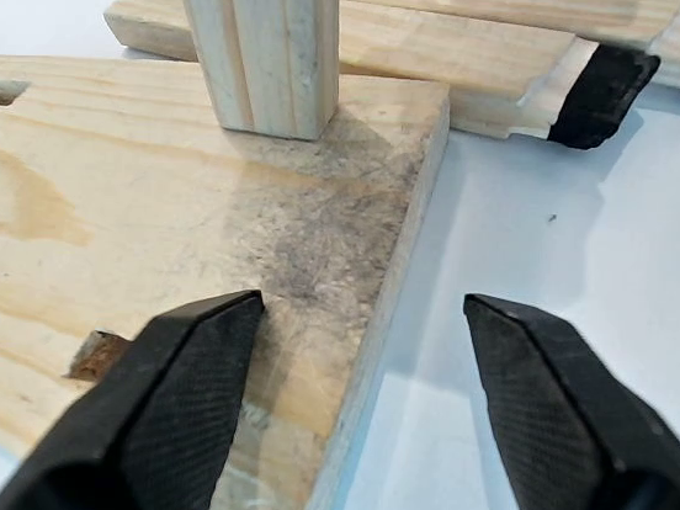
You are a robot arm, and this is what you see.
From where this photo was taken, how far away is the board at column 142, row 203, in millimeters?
128

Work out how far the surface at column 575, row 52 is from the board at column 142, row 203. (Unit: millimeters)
175

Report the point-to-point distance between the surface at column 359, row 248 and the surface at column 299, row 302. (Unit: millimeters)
23

